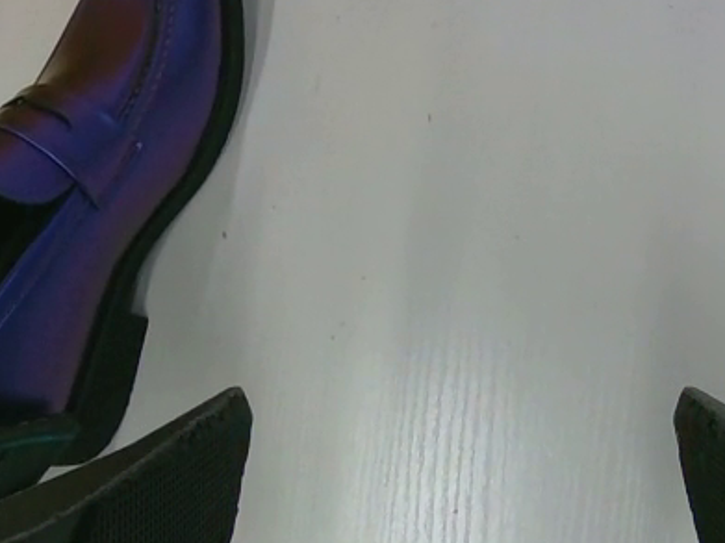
Q1. Gripper's leading side when heading for the purple shoe, camera view: left or right?
A) left
B) right
A1. A)

Q2. If this photo were cropped to just its left half, would most of the purple shoe survive the crop?
A) no
B) yes
A2. B)

